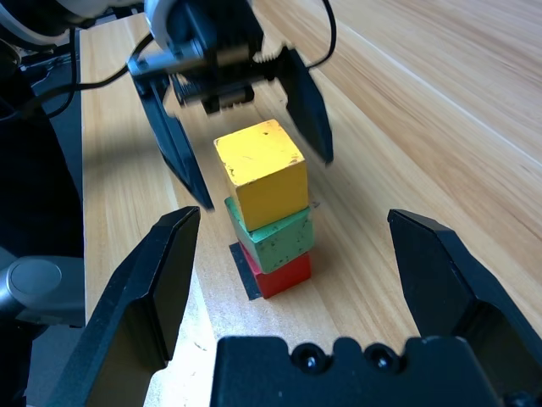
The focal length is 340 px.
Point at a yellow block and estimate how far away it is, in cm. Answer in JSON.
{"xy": [262, 160], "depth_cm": 17.5}
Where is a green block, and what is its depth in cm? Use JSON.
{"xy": [273, 245], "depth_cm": 19.9}
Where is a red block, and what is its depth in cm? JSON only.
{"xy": [294, 271], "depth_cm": 23.1}
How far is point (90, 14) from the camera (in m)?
0.275
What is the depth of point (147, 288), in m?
0.081
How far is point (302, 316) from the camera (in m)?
0.229
